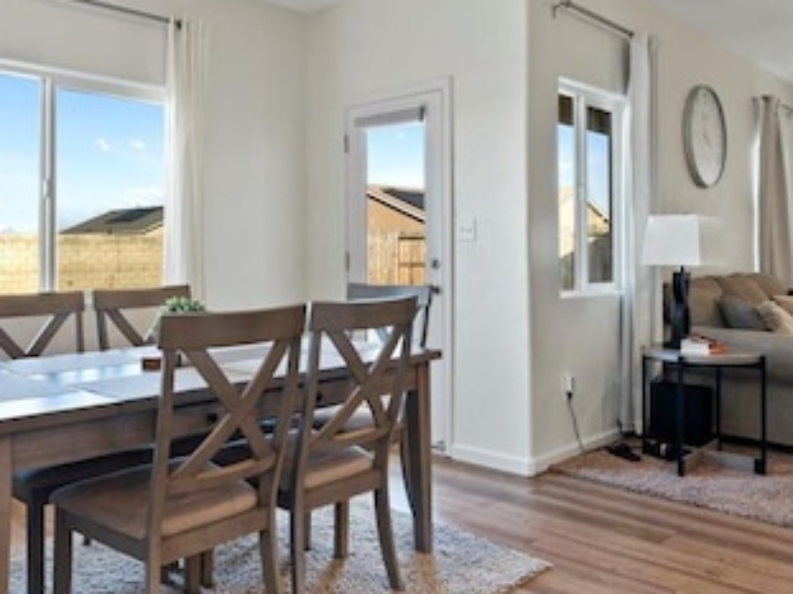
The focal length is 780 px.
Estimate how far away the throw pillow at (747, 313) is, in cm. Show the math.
Opposite edges: (720, 296), (770, 329)
Actual span ≈ 38.3 cm
Apparent span = √((770 - 720)² + (329 - 296)²) = 60 px
Depth = focal length · actual span / apparent span = 780 · 38.3 / 60 = 497.9 cm
